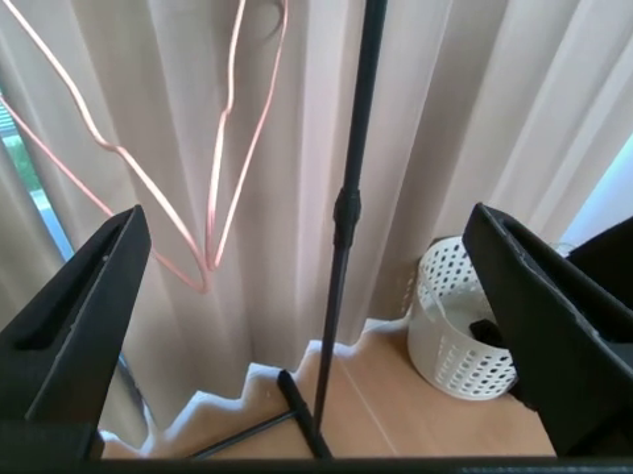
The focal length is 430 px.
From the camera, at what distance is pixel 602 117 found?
44.57 inches

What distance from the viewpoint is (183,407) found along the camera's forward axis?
114.1 centimetres

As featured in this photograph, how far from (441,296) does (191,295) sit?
2.887 feet

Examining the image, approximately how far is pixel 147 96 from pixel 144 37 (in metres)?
0.08

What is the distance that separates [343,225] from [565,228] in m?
1.16

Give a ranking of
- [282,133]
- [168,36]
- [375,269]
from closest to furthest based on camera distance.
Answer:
[168,36], [282,133], [375,269]

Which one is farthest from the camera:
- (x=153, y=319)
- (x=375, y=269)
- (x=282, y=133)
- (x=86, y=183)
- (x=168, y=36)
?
(x=375, y=269)

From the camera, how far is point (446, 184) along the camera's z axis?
1.02 m

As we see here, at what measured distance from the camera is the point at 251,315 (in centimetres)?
108.0

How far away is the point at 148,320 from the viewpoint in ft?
2.74

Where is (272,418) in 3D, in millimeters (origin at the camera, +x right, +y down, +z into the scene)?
(-124, 498, 1181)

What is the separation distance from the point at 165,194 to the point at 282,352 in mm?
657

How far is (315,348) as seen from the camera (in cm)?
135.1

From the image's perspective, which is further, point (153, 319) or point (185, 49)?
point (153, 319)

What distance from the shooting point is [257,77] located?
0.62m

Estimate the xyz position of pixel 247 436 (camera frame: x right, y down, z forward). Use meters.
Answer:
(-0.187, 0.533, 1.140)

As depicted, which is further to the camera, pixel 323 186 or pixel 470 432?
pixel 470 432

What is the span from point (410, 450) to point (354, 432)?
0.15m

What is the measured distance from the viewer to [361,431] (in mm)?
1185

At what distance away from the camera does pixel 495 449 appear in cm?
118.7

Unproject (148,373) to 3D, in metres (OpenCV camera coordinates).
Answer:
(-0.363, 0.294, 0.901)

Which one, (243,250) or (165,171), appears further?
(243,250)

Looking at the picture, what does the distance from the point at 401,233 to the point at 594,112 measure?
1.734ft
